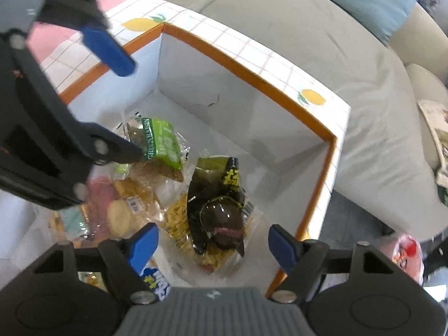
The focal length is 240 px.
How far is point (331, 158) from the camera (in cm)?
20.0
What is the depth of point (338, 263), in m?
0.078
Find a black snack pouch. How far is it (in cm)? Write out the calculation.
Position in the image: (215, 194)
Edges: (187, 206), (242, 206)
Size in pixels = 242 − 187 = 55 px
Actual size ≈ 5.3 cm
Distance = focal length × actual size ÷ size in pixels = 240 × 5.3 ÷ 55 = 23.1 cm
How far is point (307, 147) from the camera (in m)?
0.245
